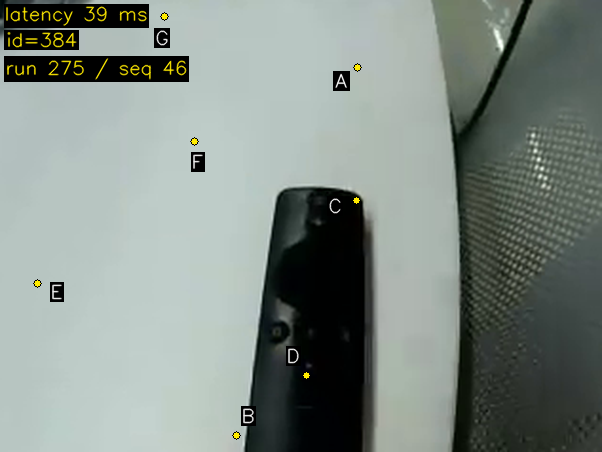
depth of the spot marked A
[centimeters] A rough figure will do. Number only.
26
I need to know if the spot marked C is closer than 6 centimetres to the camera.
no
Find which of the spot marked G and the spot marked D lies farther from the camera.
spot marked G
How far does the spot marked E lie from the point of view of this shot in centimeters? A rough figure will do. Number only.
16
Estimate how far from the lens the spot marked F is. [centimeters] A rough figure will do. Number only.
21
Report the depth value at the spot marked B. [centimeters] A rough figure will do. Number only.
12
